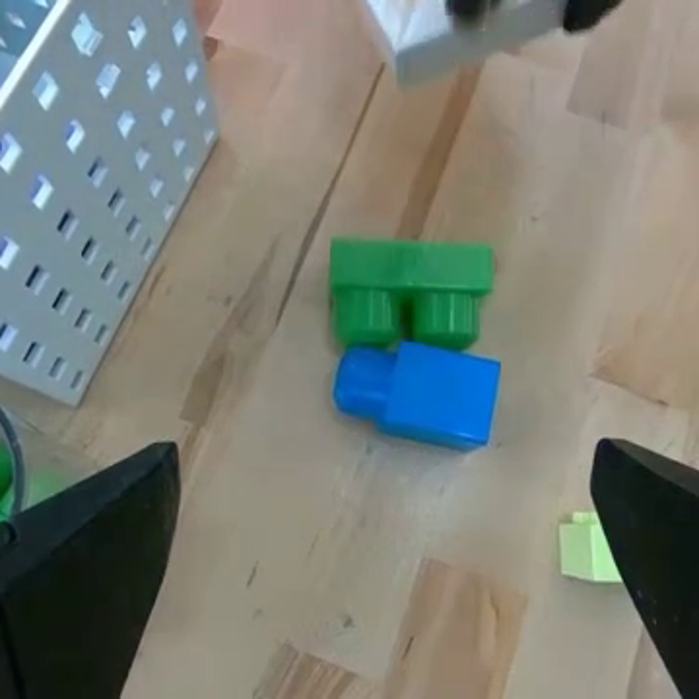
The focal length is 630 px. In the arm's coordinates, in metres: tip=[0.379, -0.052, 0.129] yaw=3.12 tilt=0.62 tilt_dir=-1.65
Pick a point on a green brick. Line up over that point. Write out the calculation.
Green brick: at (412, 292)
Spot straight below the gripper: (349, 500)
Gap right in the picture ≈ 0.023 m
Gap up in the picture ≈ 0.078 m
Picture right, in the arm's axes = (cos(yaw), sin(yaw)) = (cos(3.12), sin(3.12)) = (-1.000, 0.022)
Picture up, in the arm's axes = (-sin(yaw), cos(yaw)) = (-0.022, -1.000)
Move = gap right · picture right + gap up · picture up = 0.023 · (-1.000, 0.022) + 0.078 · (-0.022, -1.000) = (-0.025, -0.077) m
Target = tip + move = (0.379, -0.052) + (-0.025, -0.077) = (0.354, -0.129) m
Distance to move = √((-0.025)² + (-0.077)²) = 0.081 m
Lined up before the move (within 0.02 m)? 0.081 ≥ 0.02, so no
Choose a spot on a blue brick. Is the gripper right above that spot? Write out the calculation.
Blue brick: at (418, 395)
Spot straight below the gripper: (349, 500)
Gap right in the picture ≈ 0.023 m
Gap up in the picture ≈ 0.036 m
Picture right, in the arm's axes = (cos(yaw), sin(yaw)) = (cos(3.12), sin(3.12)) = (-1.000, 0.022)
Picture up, in the arm's axes = (-sin(yaw), cos(yaw)) = (-0.022, -1.000)
Move = gap right · picture right + gap up · picture up = 0.023 · (-1.000, 0.022) + 0.036 · (-0.022, -1.000) = (-0.024, -0.035) m
Target = tip + move = (0.379, -0.052) + (-0.024, -0.035) = (0.355, -0.087) m
Distance to move = √((-0.024)² + (-0.035)²) = 0.042 m
Lined up (within 0.02 m)? 0.042 ≥ 0.02, so no
